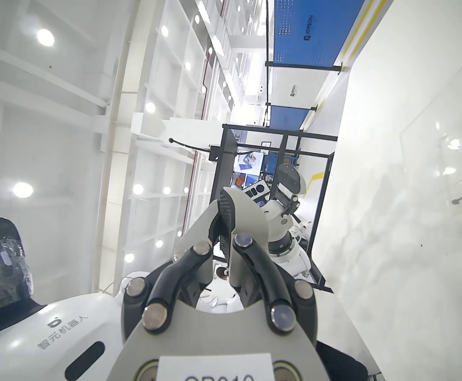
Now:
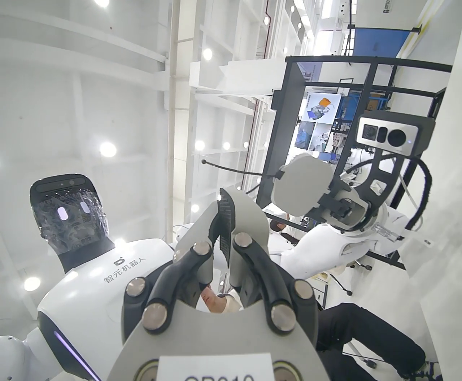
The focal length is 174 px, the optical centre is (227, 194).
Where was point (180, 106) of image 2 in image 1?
[119, 150]
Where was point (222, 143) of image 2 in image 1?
[162, 188]
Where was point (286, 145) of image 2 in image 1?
hidden
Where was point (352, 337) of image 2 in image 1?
hidden
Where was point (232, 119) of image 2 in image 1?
[173, 166]
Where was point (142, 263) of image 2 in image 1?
[83, 322]
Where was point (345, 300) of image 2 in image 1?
hidden
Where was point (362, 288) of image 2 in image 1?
hidden
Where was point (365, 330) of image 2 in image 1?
hidden
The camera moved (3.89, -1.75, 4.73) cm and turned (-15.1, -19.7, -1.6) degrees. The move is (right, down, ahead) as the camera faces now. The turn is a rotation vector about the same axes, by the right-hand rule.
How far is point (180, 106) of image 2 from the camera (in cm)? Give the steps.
In image 1: (119, 150)
Lens distortion: small
Corrected for the turn = (119, 150) rotated by (15.1, 19.7, 1.6) degrees = (185, 104)
Parallax in x = 185 - 180 = 5 px, too small to triangulate
Depth ≈ 327.6 cm
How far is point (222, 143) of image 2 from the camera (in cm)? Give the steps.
In image 1: (162, 188)
Lens distortion: small
Corrected for the turn = (162, 188) rotated by (15.1, 19.7, 1.6) degrees = (224, 141)
Parallax in x = 224 - 222 = 2 px, too small to triangulate
Depth ≈ 460.4 cm
